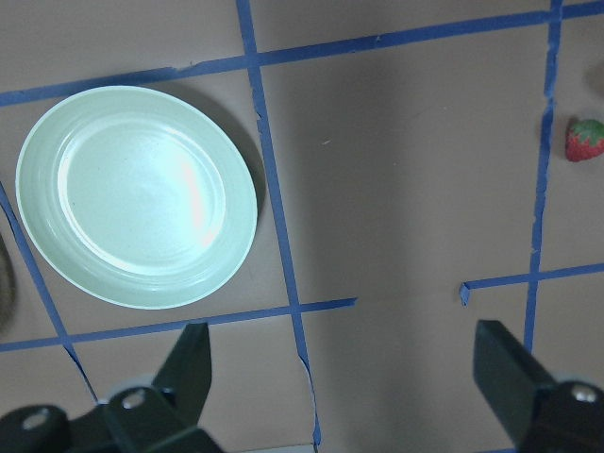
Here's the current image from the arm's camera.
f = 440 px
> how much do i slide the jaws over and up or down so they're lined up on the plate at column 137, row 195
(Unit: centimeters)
left by 16.6 cm / up by 1.7 cm
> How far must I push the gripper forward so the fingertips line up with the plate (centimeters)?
approximately 22.8 cm
